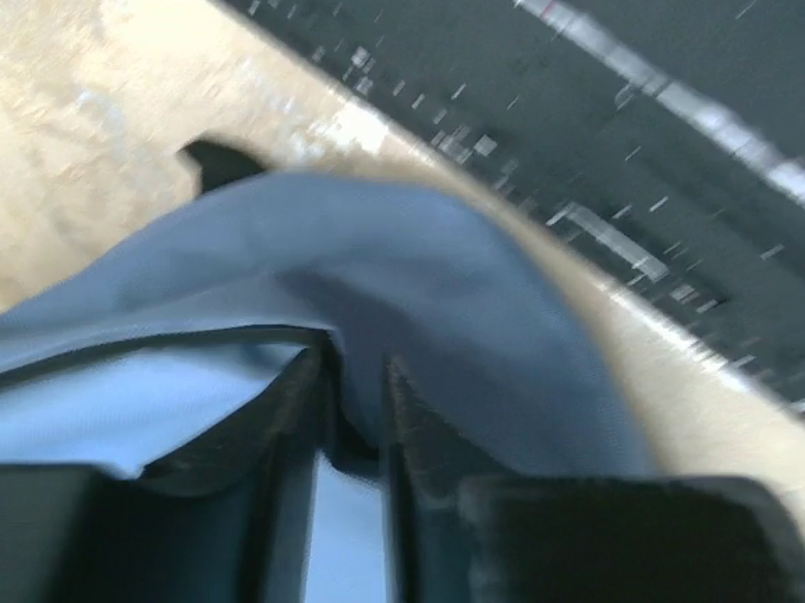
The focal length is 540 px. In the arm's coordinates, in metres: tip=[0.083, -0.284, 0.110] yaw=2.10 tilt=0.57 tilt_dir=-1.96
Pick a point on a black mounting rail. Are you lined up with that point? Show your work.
Black mounting rail: at (624, 74)
Where the gripper would land: (439, 254)
Gap right in the picture ≈ 0.060 m
Gap up in the picture ≈ 0.073 m
Picture right, in the arm's axes = (cos(yaw), sin(yaw)) = (cos(2.10), sin(2.10)) = (-0.505, 0.863)
Picture up, in the arm's axes = (-sin(yaw), cos(yaw)) = (-0.863, -0.505)
Move = gap right × picture right + gap up × picture up = 0.060 × (-0.505, 0.863) + 0.073 × (-0.863, -0.505) = (-0.093, 0.015) m
Target = tip + move = (0.083, -0.284) + (-0.093, 0.015) = (-0.010, -0.269) m
Distance to move = √((-0.093)² + 0.015²) = 0.094 m
Lined up (within 0.02 m)? 0.094 ≥ 0.02, so no
